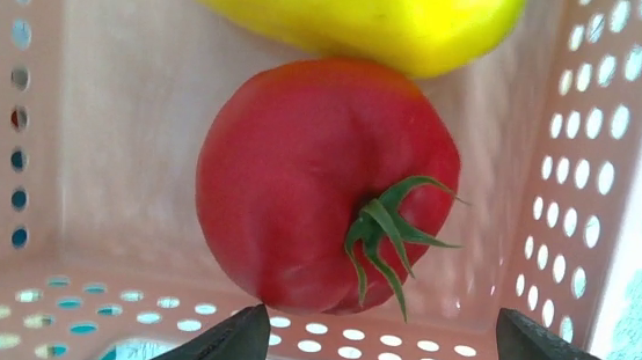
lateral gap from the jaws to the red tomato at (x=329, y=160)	1.6cm to the left.
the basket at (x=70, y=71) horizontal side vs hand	Left.
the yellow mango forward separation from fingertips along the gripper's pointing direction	8.7cm.
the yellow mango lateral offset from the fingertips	1.2cm to the right.
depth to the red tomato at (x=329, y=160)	15.2cm.
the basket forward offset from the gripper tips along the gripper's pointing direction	12.6cm.
